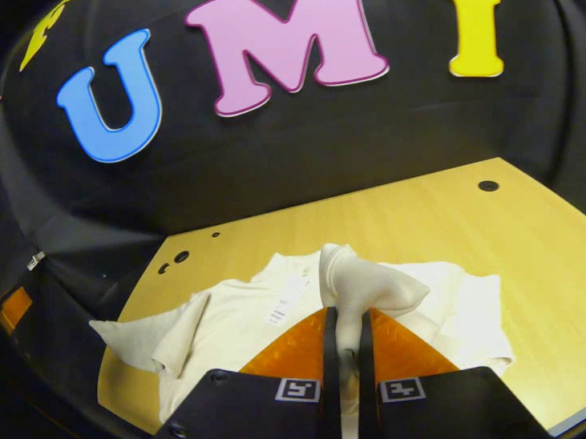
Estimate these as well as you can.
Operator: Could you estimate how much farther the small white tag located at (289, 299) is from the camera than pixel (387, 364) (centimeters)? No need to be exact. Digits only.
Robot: 36
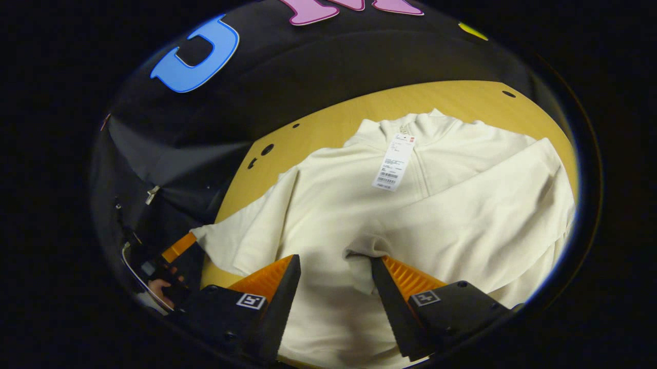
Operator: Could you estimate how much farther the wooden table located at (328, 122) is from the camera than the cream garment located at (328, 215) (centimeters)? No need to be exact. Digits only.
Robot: 20
